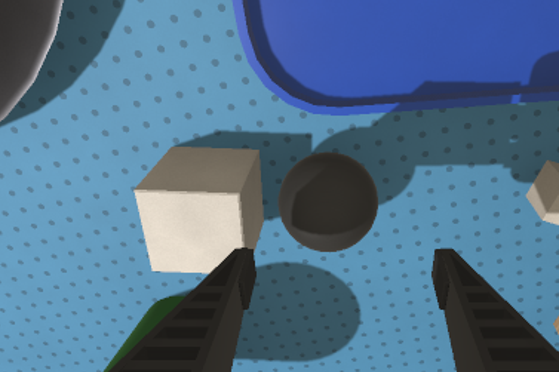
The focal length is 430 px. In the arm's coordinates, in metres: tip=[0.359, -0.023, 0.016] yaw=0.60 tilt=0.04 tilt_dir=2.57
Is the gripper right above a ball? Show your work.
Ball: pixel (328, 202)
Where the gripper would land: (344, 228)
Error right in the picture: about -0.006 m
Error up in the picture: about 0.010 m
Picture right, in the arm's axes = (cos(yaw), sin(yaw)) = (cos(0.60), sin(0.60)) = (0.825, 0.565)
Picture up, in the arm's axes = (-sin(yaw), cos(yaw)) = (-0.565, 0.825)
Move = error right * picture right + error up * picture up = -0.006 * (0.825, 0.565) + 0.010 * (-0.565, 0.825) = (-0.011, 0.005) m
Target = tip + move = (0.359, -0.023) + (-0.011, 0.005) = (0.348, -0.018) m
Length of the move = sqrt((-0.011)^2 + 0.005^2) = 0.012 m
Lined up (within 0.02 m)? 0.012 < 0.02, so yes
